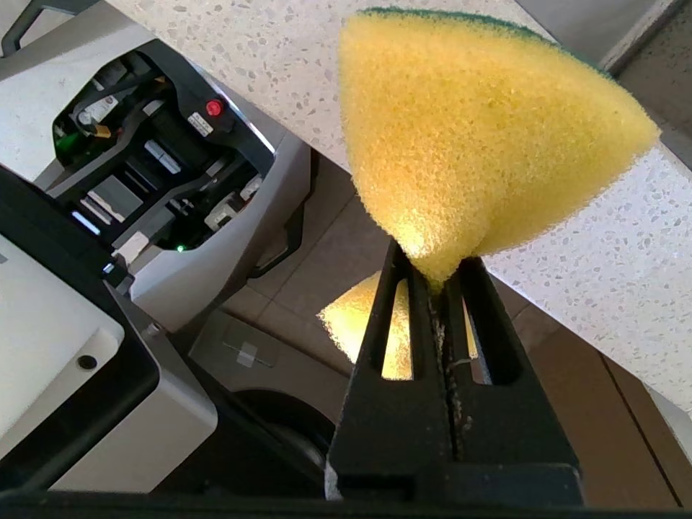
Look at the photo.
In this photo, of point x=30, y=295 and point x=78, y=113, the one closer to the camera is point x=30, y=295.
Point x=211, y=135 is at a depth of 1.050 m.
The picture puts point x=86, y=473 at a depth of 0.339 m.
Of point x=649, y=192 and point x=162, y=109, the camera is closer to point x=649, y=192.
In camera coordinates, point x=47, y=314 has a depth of 0.294 m.
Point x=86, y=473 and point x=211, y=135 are 0.835 m apart.
